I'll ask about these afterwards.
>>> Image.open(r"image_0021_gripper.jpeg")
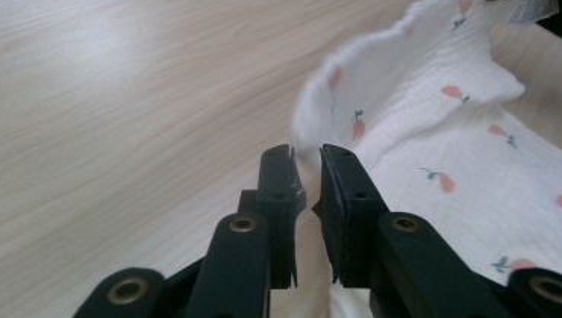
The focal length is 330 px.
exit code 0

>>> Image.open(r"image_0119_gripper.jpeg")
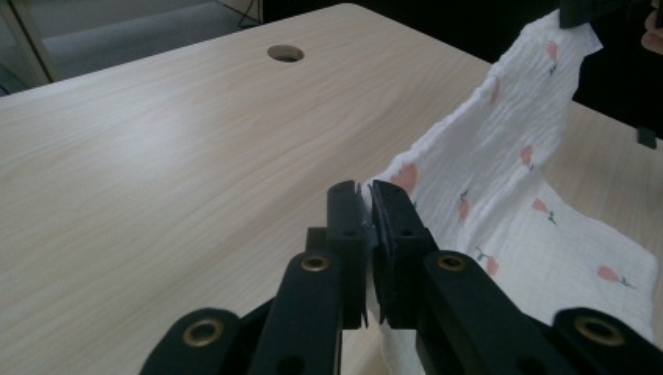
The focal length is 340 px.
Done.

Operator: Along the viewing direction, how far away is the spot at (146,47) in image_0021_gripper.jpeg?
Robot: About 24.7 centimetres.
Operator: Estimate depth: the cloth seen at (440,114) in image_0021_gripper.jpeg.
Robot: 25.8 centimetres or so.
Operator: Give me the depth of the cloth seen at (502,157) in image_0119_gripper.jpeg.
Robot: About 23.8 centimetres.
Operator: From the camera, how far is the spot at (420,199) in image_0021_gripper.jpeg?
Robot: The depth is 22.6 centimetres.
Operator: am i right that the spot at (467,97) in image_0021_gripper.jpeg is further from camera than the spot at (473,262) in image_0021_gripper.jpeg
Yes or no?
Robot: yes
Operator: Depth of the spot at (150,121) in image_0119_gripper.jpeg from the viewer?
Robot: Close to 32.3 centimetres.
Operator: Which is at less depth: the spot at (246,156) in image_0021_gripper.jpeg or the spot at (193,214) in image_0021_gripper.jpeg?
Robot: the spot at (193,214) in image_0021_gripper.jpeg
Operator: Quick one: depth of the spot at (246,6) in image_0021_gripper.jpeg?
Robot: 30.7 centimetres, roughly.
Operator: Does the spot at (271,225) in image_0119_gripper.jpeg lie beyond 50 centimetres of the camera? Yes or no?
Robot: no
